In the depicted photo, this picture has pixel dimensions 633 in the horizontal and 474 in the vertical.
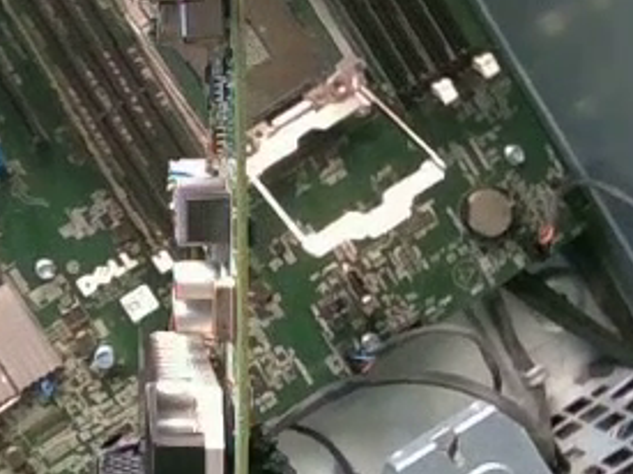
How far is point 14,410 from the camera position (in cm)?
36.7

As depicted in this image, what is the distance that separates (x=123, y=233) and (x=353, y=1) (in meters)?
0.138

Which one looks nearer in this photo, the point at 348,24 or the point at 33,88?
the point at 33,88

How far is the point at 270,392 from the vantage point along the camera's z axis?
1.279 feet

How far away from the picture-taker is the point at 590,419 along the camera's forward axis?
403 millimetres

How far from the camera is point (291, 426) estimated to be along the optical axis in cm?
39.3

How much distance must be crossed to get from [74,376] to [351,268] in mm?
123

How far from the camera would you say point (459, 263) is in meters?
0.405

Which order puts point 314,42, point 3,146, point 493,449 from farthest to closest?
point 314,42 > point 3,146 > point 493,449

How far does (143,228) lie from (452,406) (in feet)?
0.515

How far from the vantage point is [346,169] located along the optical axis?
39.3 centimetres

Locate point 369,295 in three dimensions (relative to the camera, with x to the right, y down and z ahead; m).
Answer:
(0.021, 0.024, 0.384)

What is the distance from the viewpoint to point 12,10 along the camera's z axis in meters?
0.357

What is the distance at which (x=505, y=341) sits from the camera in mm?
425

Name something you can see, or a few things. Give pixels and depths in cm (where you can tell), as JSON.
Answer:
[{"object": "motherboard", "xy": [102, 148], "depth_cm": 36.9}, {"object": "gpu", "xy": [224, 334]}]

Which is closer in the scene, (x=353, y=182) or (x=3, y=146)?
(x=3, y=146)

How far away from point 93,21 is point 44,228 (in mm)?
89

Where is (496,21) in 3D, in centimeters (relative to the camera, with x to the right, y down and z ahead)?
(7.3, -9.0, 39.3)
